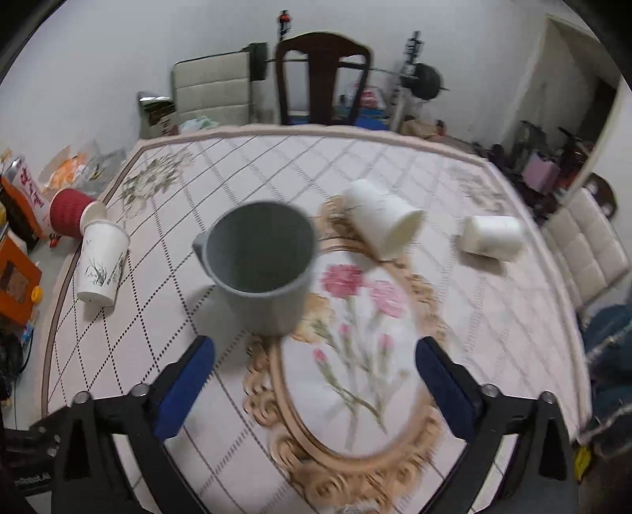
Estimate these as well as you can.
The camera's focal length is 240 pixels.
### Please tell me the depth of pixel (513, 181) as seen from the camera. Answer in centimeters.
192.8

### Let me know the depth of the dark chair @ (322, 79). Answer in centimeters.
81.2

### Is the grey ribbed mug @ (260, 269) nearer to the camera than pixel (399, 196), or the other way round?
grey ribbed mug @ (260, 269)

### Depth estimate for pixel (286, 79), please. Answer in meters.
0.797

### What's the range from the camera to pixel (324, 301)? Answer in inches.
9.9

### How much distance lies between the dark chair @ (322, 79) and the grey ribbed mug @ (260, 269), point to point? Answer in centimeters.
101.1

